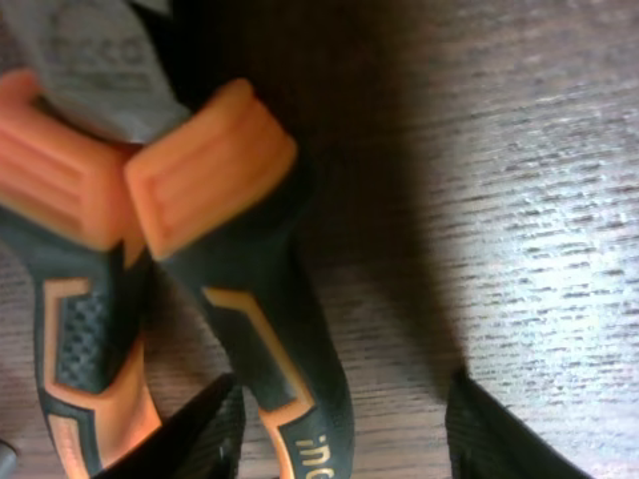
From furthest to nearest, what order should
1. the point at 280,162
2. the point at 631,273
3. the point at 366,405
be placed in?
the point at 366,405 → the point at 631,273 → the point at 280,162

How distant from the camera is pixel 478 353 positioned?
0.287 ft

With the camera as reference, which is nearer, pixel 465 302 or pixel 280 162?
pixel 280 162

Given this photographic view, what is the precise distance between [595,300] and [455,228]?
0.032 m

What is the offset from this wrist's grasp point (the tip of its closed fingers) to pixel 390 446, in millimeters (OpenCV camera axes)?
(14, 19, 15)

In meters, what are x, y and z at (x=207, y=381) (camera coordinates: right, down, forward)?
(-0.026, 0.032, 0.100)

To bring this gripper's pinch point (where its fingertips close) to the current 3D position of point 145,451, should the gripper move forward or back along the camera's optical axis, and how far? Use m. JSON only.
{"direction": "back", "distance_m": 0.032}

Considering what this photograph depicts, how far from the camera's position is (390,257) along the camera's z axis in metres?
0.076

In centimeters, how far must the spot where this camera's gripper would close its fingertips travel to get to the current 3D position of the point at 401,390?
1.4

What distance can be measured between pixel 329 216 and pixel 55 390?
0.053 m

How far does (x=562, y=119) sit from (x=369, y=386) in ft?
0.219

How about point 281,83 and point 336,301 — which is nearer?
point 281,83

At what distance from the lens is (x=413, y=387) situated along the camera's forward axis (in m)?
0.096

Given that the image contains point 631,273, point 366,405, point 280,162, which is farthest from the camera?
point 366,405

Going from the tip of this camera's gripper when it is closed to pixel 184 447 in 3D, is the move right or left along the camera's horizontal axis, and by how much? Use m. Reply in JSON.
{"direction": "left", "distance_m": 0.024}

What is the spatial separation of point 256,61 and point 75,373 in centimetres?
5.6

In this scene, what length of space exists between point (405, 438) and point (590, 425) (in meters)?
0.044

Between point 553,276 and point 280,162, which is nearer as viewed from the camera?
point 280,162

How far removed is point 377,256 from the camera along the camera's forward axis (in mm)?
76

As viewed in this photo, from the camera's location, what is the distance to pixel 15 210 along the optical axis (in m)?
0.052

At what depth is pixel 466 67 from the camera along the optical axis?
57mm

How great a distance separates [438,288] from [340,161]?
3.1 cm

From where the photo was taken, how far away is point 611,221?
6.8 cm

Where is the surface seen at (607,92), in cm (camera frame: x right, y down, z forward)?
(4.0, -2.0, 5.7)

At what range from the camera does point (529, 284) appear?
3.02 inches

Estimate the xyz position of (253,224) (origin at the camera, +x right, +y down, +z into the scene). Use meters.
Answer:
(-0.008, -0.002, 0.052)

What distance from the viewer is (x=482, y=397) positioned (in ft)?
0.256
